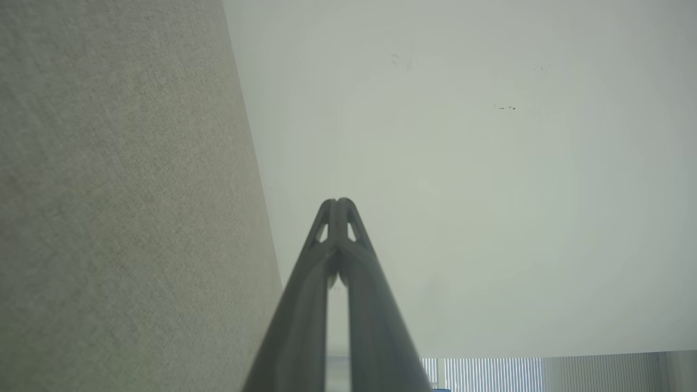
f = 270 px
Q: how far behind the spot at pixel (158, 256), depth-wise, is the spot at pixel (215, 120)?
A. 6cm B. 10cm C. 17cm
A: B
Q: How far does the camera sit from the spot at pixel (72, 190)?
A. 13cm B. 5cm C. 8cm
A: A
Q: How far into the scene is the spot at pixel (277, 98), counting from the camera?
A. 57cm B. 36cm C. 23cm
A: A
